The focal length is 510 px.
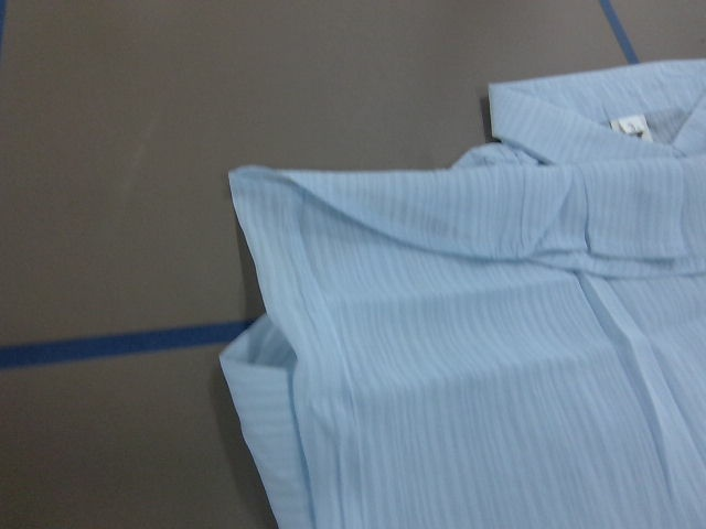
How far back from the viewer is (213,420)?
0.702 feet

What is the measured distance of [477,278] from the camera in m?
0.259

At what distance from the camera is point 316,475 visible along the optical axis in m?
0.207

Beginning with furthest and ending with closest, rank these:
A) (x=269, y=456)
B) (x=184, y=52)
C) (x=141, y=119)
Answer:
(x=184, y=52)
(x=141, y=119)
(x=269, y=456)

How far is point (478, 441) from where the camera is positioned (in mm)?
226

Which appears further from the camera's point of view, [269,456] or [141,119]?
[141,119]

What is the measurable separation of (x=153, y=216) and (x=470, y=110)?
0.191m

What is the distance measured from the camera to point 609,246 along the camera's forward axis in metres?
0.280

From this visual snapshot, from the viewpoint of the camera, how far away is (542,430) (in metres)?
0.234

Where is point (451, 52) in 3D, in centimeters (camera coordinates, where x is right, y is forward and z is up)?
(6.2, 32.5, 13.7)

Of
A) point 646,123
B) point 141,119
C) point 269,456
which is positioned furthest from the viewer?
point 646,123

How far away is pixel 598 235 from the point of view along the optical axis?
0.921 feet

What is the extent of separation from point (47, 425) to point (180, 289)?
0.074 meters

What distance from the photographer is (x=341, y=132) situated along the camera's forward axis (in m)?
0.285

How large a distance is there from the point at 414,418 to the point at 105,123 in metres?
0.208

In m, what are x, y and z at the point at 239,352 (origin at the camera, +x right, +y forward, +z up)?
(-0.049, 0.222, -0.037)

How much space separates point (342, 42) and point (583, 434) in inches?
9.97

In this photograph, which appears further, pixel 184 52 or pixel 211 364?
pixel 184 52

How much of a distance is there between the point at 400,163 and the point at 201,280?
12.5 centimetres

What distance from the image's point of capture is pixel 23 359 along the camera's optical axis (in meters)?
0.209

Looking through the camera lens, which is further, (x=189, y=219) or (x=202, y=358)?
(x=189, y=219)

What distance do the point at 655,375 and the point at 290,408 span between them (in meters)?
0.183

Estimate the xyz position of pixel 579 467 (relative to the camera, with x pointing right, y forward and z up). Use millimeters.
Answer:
(102, 230, -90)
